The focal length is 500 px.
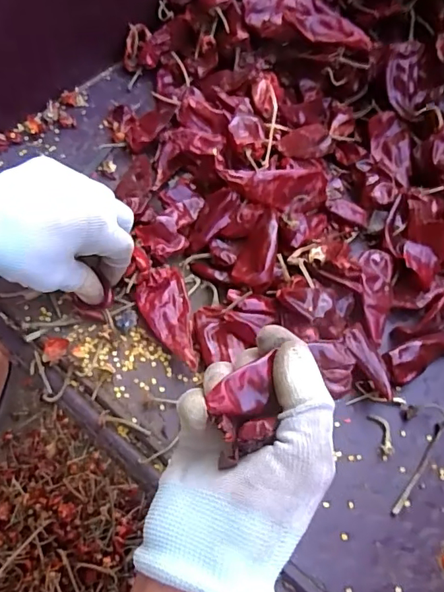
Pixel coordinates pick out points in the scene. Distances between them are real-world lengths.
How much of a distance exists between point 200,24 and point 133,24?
68 mm

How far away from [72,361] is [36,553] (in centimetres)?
42.5

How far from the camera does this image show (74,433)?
0.75m

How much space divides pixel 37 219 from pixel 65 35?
0.28 meters

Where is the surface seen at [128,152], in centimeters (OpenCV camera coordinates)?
(-9.2, -13.7, 47.9)

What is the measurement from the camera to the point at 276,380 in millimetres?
235

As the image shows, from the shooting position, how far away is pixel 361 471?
1.205ft

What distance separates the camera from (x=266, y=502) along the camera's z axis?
0.21 m

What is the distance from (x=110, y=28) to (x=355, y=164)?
11.27 inches

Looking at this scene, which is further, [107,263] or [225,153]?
[225,153]

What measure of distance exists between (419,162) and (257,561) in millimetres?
404

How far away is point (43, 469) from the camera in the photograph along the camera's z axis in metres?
0.70

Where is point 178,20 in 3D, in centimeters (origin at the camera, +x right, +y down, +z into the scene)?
(-4.7, -27.6, 51.3)

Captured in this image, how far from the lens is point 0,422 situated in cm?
74.0

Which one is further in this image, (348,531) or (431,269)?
(431,269)

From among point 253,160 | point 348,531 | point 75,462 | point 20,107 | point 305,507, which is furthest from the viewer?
point 75,462

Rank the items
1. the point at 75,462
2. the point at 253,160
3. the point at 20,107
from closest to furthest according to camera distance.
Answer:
1. the point at 253,160
2. the point at 20,107
3. the point at 75,462

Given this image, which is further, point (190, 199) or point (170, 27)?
point (170, 27)

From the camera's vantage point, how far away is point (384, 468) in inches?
14.65

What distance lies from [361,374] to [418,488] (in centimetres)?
8.9

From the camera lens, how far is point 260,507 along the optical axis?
0.21m

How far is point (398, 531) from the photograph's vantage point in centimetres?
35.2

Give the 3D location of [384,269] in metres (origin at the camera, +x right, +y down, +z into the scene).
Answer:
(0.135, -0.021, 0.441)
